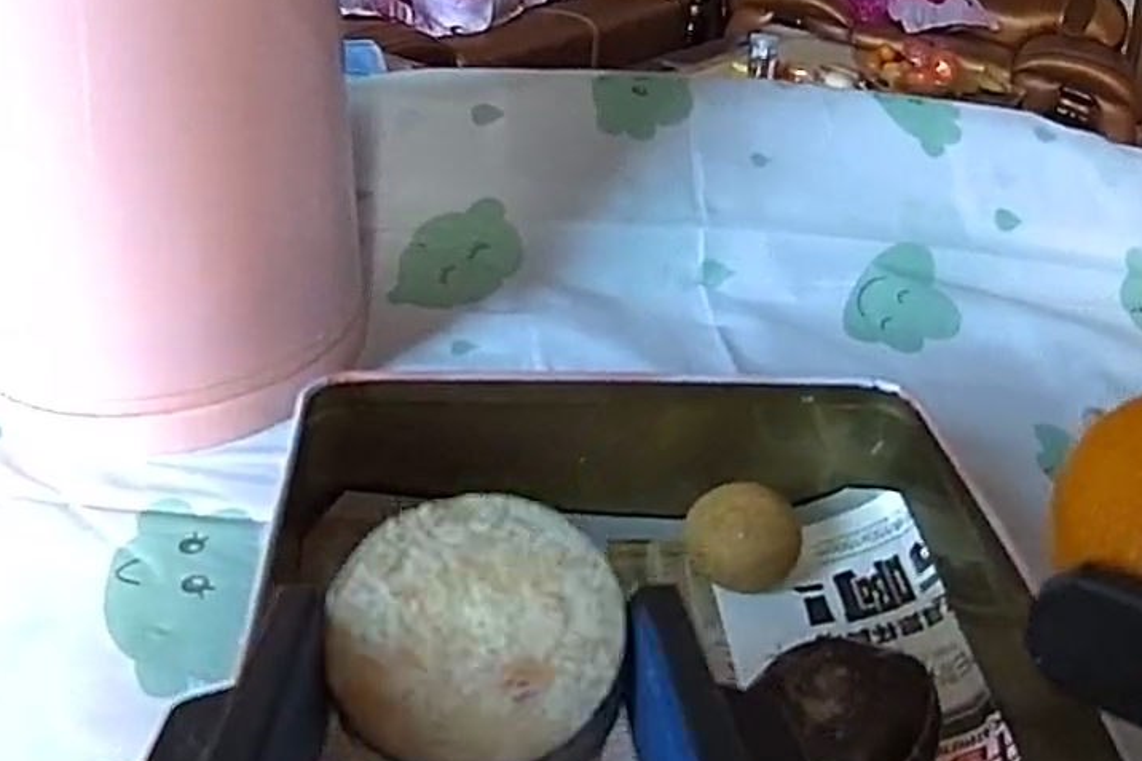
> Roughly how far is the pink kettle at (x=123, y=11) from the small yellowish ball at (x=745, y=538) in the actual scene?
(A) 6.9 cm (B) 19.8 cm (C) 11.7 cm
(B) 19.8 cm
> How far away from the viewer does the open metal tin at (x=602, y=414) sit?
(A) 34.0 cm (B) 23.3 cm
(B) 23.3 cm
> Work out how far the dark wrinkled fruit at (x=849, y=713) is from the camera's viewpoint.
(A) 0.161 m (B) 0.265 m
(A) 0.161 m
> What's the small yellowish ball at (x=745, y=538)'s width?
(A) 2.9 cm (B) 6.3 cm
(A) 2.9 cm
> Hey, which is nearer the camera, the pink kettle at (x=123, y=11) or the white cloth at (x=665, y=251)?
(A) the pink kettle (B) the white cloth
(A) the pink kettle
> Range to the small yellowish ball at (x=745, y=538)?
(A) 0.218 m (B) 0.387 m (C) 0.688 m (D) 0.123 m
(A) 0.218 m
